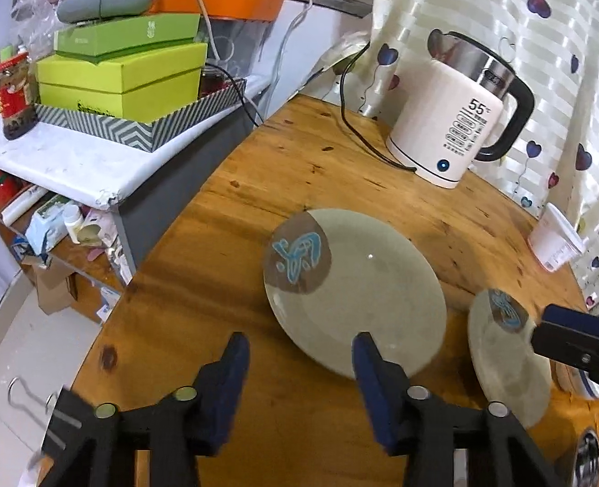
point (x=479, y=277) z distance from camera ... 276 millimeters.
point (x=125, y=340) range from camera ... 141 millimeters.
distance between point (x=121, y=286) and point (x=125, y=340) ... 367 millimeters.
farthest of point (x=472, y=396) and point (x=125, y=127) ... Point (x=125, y=127).
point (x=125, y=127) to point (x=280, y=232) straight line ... 220 millimeters.
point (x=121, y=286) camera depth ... 435 millimeters.
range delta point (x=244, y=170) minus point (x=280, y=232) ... 72 millimeters.
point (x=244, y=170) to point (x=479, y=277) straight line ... 288 millimeters.
